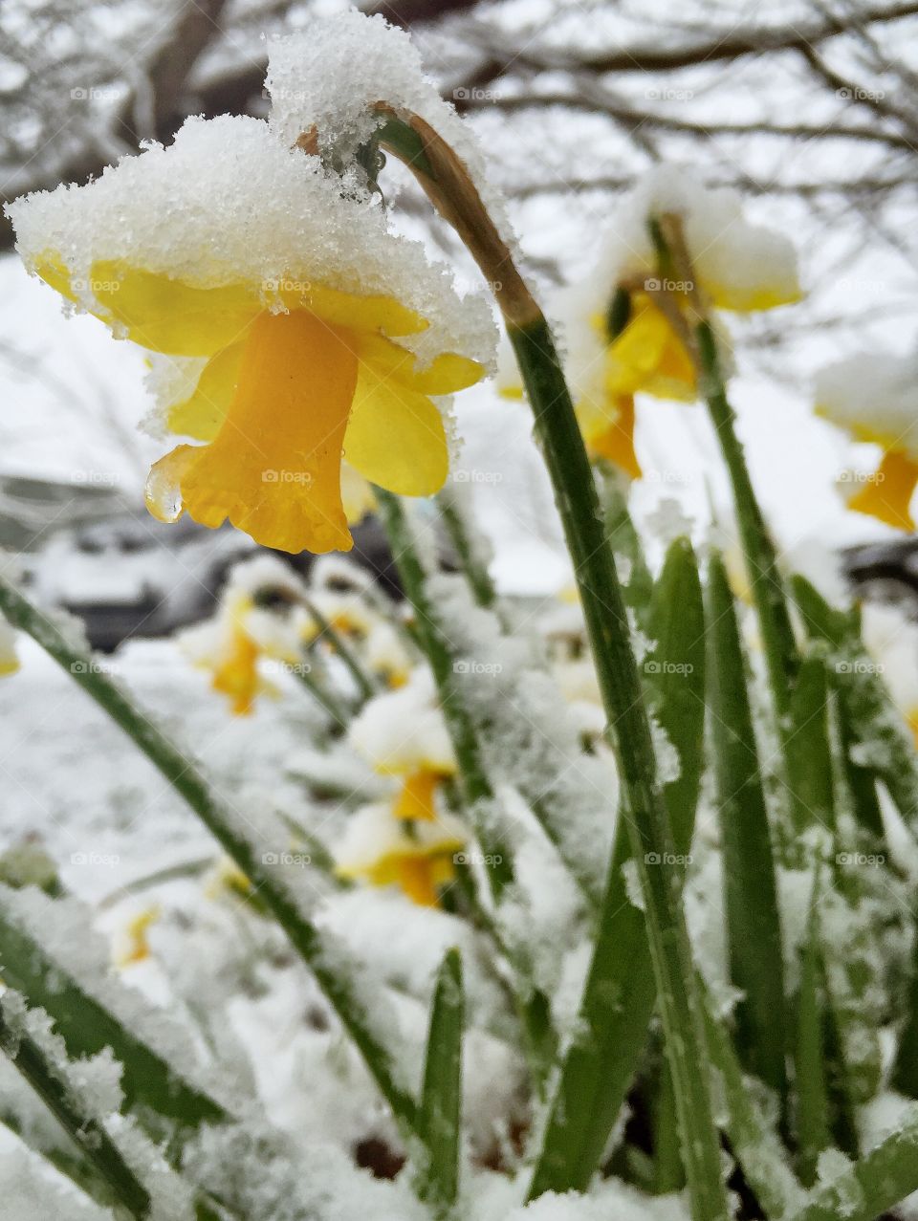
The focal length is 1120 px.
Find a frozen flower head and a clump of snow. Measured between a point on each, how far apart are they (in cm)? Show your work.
Frozen flower head: pixel (657, 303), depth ≈ 30.4 cm
Clump of snow: pixel (354, 87), depth ≈ 17.2 cm
Difference in the image plane ≈ 7.0 cm
Depth difference = 30.4 - 17.2 = 13.2 cm
Distance = √(difference in the image plane² + depth difference²) = √(7.0² + 13.2²) = 14.9 cm
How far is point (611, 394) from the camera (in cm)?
31.3
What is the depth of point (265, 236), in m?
0.170
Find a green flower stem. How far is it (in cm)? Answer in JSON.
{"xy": [444, 674], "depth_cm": 30.1}
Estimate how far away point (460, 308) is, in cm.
17.9
